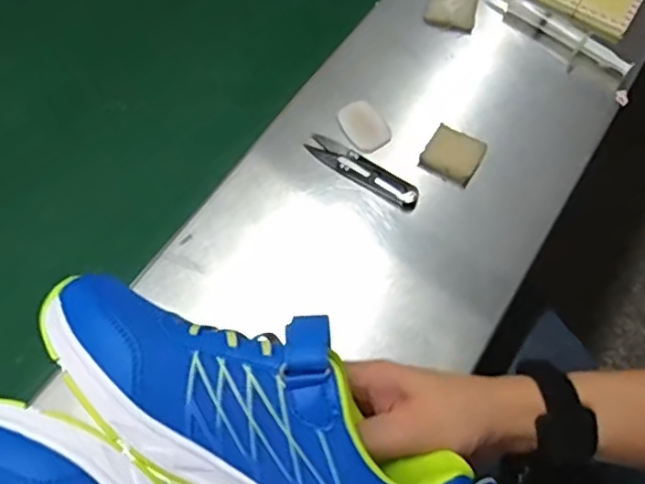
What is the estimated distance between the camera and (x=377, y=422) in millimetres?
357

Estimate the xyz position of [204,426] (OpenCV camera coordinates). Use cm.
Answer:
(-5.5, 8.7, 30.9)

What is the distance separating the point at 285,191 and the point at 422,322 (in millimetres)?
148

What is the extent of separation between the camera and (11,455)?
294mm

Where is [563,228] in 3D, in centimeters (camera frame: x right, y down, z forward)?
(46.7, -2.8, 124.7)

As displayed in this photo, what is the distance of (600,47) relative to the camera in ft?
1.877

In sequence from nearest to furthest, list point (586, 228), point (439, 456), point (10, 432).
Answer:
point (10, 432), point (439, 456), point (586, 228)

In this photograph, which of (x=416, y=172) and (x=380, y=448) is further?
(x=416, y=172)

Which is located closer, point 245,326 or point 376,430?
point 376,430

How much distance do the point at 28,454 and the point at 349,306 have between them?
0.794 feet

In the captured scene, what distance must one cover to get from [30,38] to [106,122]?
11.8cm

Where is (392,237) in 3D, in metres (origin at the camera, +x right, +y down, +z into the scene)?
(0.054, -0.004, 0.502)

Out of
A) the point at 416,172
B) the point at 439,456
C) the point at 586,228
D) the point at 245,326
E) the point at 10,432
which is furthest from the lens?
the point at 586,228

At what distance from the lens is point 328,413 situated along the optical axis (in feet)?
1.004

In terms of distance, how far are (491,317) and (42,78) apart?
0.457m

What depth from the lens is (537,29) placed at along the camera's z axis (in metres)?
0.599

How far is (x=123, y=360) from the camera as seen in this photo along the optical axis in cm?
31.7

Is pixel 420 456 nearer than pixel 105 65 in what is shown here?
Yes

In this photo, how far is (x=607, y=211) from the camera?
124.7 cm

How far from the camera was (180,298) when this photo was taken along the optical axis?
1.551ft

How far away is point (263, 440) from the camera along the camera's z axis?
30.3cm

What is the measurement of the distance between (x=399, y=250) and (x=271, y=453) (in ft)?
0.760

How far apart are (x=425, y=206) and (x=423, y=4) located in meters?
0.214
